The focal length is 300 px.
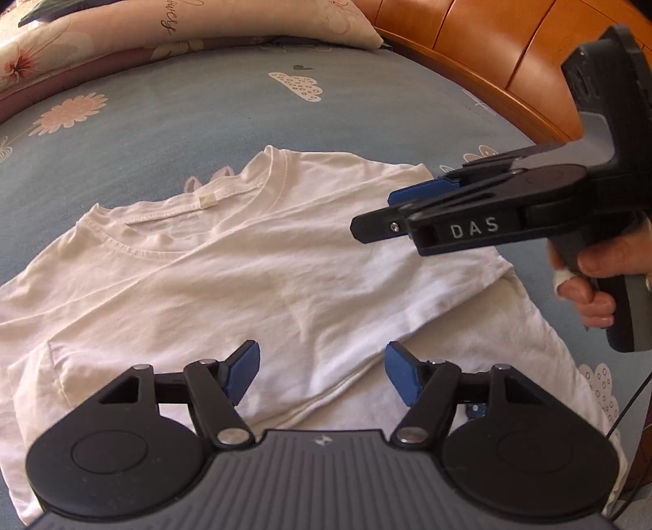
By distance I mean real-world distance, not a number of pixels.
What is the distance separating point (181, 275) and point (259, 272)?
55 millimetres

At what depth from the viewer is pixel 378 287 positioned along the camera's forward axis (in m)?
0.214

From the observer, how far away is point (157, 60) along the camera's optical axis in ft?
1.476

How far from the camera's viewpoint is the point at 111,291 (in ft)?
0.571

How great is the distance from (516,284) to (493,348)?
83mm

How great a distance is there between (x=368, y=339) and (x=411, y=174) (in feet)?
0.662

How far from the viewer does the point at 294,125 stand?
33.1 cm

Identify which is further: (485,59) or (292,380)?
(485,59)

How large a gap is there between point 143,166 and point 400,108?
39.7 centimetres

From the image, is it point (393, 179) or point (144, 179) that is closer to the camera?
point (144, 179)

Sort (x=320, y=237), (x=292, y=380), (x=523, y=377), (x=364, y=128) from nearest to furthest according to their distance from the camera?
(x=523, y=377), (x=292, y=380), (x=320, y=237), (x=364, y=128)

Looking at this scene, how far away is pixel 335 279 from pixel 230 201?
11.0 centimetres

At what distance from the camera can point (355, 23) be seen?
0.597m

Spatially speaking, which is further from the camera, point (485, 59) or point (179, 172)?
point (485, 59)

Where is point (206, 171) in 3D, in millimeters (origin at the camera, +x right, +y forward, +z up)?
(-109, 259, 97)

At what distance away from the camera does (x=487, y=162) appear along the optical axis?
17.9 centimetres

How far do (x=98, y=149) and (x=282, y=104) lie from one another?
247 mm

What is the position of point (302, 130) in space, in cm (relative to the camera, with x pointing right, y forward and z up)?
(-2.3, 32.8, 17.0)

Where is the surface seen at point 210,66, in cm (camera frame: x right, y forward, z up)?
(-20.7, 43.5, 38.7)

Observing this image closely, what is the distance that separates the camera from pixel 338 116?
14.45 inches

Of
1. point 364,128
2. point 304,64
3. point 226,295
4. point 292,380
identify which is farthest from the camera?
point 304,64

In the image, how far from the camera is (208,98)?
351 millimetres

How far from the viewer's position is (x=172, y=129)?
0.294 m
